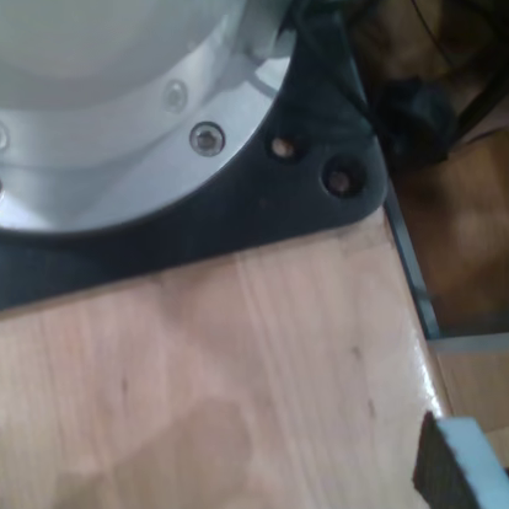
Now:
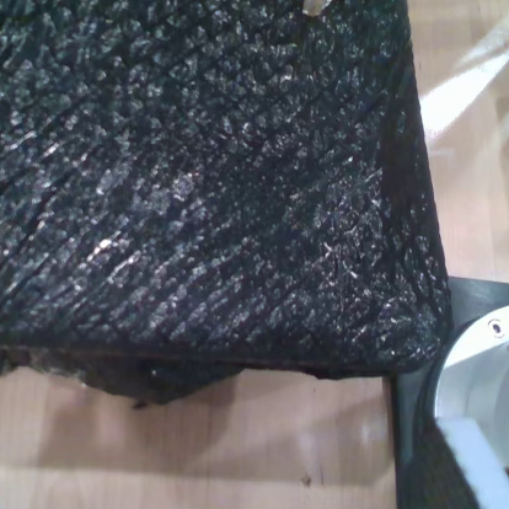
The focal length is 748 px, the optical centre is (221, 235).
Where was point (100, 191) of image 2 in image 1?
out of view
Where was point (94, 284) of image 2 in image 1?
out of view
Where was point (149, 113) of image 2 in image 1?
out of view
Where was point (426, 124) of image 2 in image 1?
out of view
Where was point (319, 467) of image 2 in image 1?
out of view
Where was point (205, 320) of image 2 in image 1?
out of view
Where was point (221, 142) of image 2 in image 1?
out of view
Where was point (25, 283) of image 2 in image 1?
out of view
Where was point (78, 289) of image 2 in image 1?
out of view
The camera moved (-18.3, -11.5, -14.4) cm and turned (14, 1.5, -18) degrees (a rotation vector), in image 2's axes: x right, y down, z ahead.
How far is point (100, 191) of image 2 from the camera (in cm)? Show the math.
Match in image 1: out of view, so can't triangulate
Depth by eye ≈ 23.7 cm
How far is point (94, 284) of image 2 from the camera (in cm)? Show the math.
Match in image 1: out of view, so can't triangulate
Depth by eye ≈ 22.7 cm
